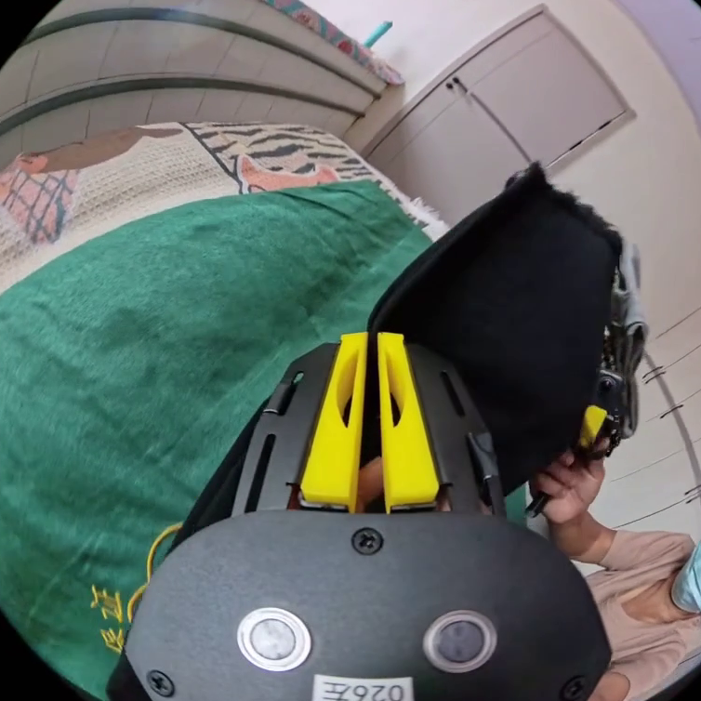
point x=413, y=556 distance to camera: 45 mm.
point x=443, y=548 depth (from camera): 45 mm.
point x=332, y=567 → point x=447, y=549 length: 25 mm.
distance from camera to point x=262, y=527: 51 mm.
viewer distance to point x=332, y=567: 44 mm.
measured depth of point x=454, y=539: 46 mm.
